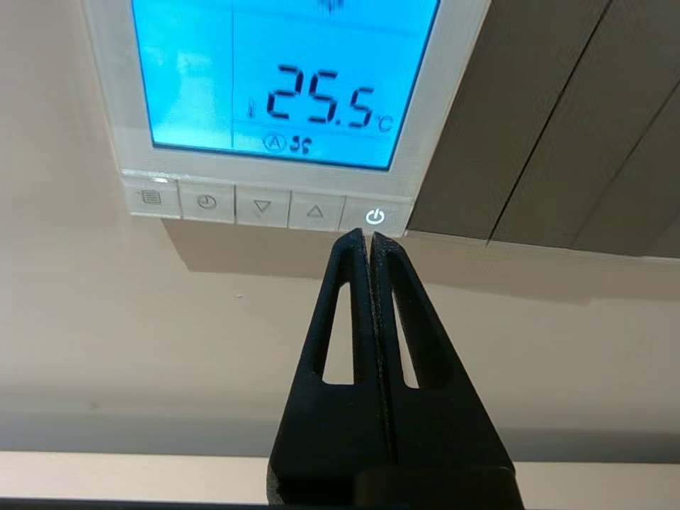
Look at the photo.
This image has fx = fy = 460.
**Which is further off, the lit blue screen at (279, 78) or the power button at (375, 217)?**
The power button.

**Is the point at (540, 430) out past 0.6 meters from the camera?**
Nope.

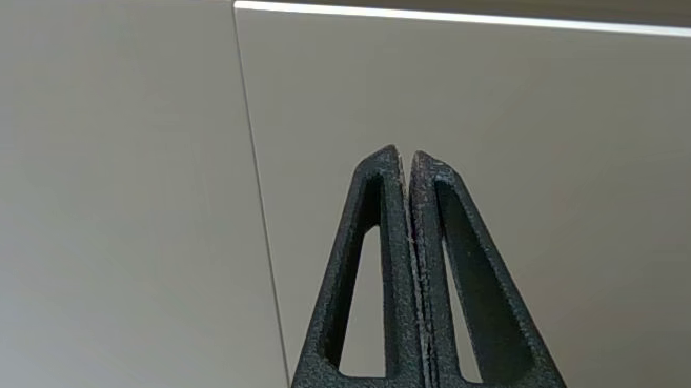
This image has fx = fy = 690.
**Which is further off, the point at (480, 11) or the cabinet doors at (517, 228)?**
The cabinet doors at (517, 228).

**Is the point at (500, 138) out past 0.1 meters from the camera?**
Yep.

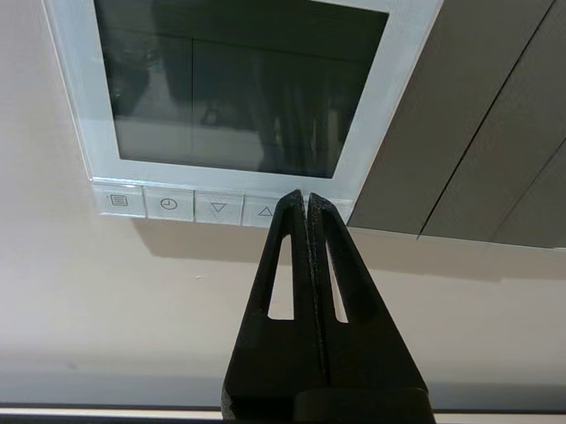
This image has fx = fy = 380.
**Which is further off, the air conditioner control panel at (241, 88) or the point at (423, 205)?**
The point at (423, 205).

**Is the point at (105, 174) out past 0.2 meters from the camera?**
Nope.

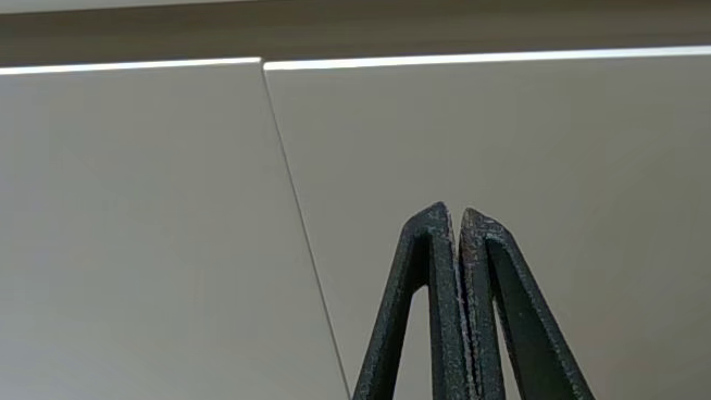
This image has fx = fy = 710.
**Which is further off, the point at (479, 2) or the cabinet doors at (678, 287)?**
The cabinet doors at (678, 287).

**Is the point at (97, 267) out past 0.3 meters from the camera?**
Yep.

